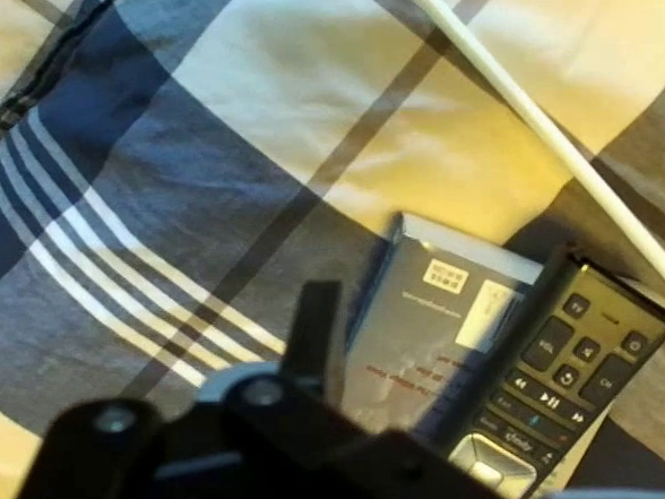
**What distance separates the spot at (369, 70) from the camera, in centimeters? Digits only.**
31.9

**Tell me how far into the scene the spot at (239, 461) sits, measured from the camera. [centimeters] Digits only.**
11.4

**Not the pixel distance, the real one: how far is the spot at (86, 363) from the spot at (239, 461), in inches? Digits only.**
10.3

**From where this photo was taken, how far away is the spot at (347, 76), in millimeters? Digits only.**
321

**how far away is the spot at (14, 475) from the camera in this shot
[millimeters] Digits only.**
381

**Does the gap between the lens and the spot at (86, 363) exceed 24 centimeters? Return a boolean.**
true

